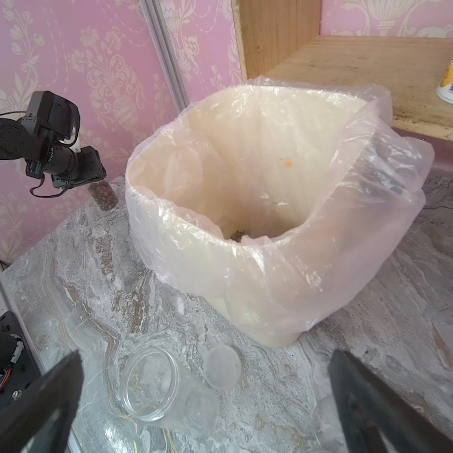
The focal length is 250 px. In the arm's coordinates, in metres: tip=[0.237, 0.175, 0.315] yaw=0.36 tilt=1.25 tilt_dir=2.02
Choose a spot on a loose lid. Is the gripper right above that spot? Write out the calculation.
Loose lid: pixel (221, 366)
Where the gripper would land: (266, 451)
Error right in the picture ~ -0.051 m
Error up in the picture ~ 0.090 m
Picture right, in the arm's axes = (cos(yaw), sin(yaw)) = (cos(0.36), sin(0.36)) = (0.936, 0.352)
Picture up, in the arm's axes = (-sin(yaw), cos(yaw)) = (-0.352, 0.936)
Move = error right * picture right + error up * picture up = -0.051 * (0.936, 0.352) + 0.090 * (-0.352, 0.936) = (-0.079, 0.066) m
Target = tip + move = (0.237, 0.175) + (-0.079, 0.066) = (0.158, 0.241) m
Distance to move = sqrt((-0.079)**2 + 0.066**2) = 0.103 m
Lined up (within 0.02 m)? 0.103 >= 0.02, so no
